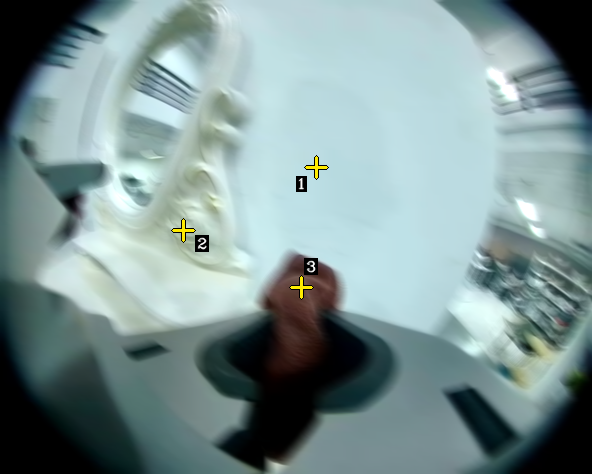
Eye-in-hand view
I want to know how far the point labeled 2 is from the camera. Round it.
The depth is 21 cm.
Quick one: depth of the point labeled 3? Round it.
I'd say 10 cm.
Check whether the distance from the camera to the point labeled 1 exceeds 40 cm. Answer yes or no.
no
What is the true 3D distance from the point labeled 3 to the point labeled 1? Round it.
Approximately 20 cm.
